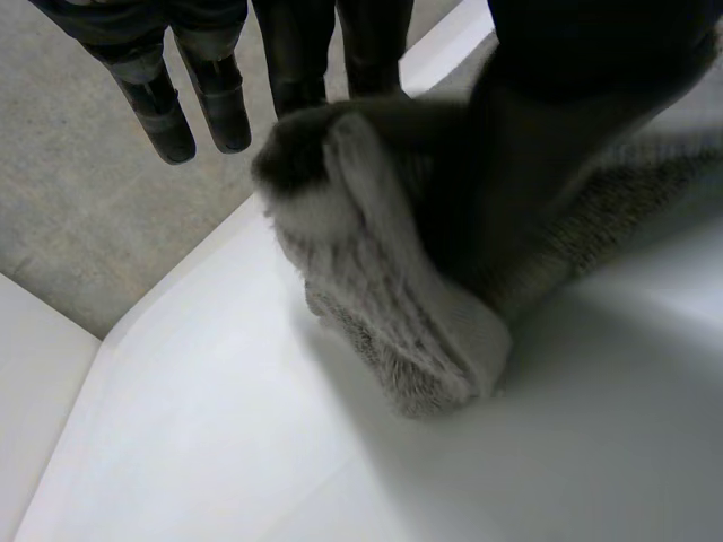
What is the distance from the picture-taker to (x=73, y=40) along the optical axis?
520 mm

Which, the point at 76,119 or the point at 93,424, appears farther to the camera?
the point at 76,119

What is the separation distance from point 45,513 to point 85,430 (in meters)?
0.07

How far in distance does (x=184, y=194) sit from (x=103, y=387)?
0.945 ft

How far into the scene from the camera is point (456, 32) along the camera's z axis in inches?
22.67

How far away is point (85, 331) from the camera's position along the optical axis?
610 millimetres

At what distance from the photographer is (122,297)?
2.070ft

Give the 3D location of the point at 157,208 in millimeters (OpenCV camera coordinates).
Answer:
(-283, -92, 609)

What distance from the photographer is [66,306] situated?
0.61m

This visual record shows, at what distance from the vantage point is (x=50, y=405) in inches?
18.03

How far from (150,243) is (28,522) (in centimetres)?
37.1

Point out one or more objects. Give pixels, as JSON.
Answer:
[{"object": "towel", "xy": [395, 315]}]

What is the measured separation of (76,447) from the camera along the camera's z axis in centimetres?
37.6

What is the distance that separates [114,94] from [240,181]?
7.22 inches

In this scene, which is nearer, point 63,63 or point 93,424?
point 93,424

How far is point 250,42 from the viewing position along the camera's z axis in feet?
1.90

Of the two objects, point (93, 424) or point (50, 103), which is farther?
point (50, 103)

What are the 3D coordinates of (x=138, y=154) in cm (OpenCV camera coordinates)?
(-29.5, -15.9, 58.0)
